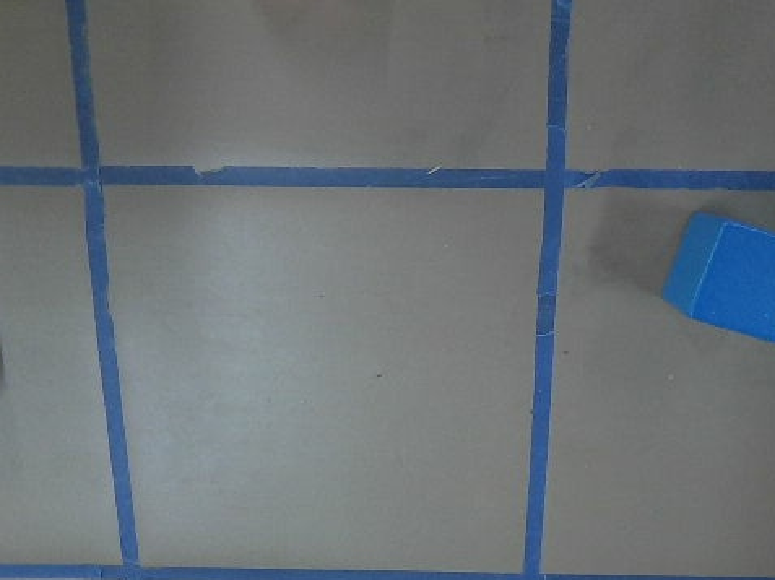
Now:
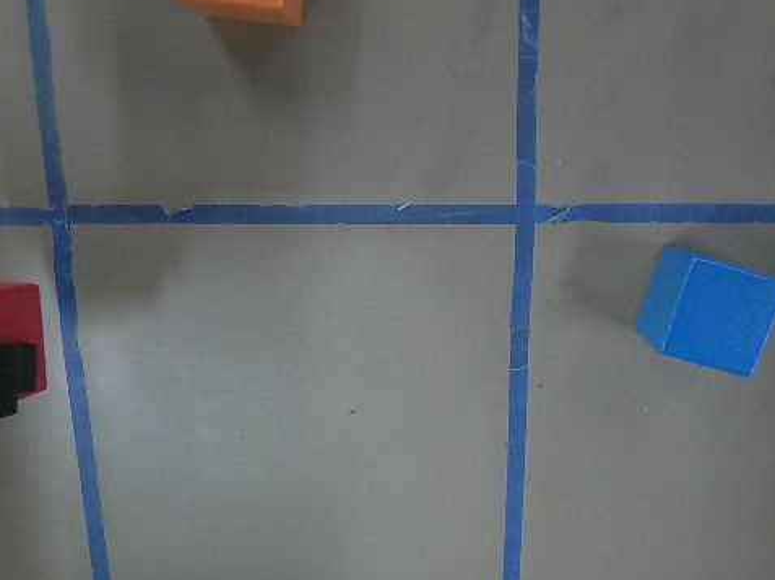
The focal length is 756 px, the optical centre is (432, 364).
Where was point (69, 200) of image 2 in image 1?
[101, 161]
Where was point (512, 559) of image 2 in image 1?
[534, 526]
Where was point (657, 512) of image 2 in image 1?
[679, 480]
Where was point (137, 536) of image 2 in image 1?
[163, 498]
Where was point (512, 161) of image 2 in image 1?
[542, 125]
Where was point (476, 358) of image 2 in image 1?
[503, 323]
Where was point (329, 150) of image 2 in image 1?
[360, 112]
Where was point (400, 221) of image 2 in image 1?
[429, 185]
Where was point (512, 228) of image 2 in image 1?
[541, 192]
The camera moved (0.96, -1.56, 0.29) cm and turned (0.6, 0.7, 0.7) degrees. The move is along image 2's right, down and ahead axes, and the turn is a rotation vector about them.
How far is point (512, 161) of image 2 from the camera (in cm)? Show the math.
In image 1: (542, 125)
Lens distortion: small
With the camera's turn undone = (542, 125) rotated by (-0.6, -0.7, -0.7) degrees = (529, 133)
Shift in y = 133 - 161 = -28 px
Pixels from centre = 133 - 364 = -231 px
Depth = (focal length * move down - pixels from centre * move ahead) / shift = (756 * (-1.56) - (-231) * 0.29) / (-28) = (-1179.36 - (-66.99)) / (-28) = -1112.37 / (-28) = 39.7 cm
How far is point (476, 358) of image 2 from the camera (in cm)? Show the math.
In image 1: (503, 323)
Lens distortion: small
With the camera's turn undone = (503, 323) rotated by (-0.6, -0.7, -0.7) degrees = (493, 330)
Shift in y = 330 - 358 = -28 px
Pixels from centre = 330 - 364 = -34 px
Depth = (focal length * move down - pixels from centre * move ahead) / shift = (756 * (-1.56) - (-34) * 0.29) / (-28) = (-1179.36 - (-9.86)) / (-28) = -1169.5 / (-28) = 41.8 cm
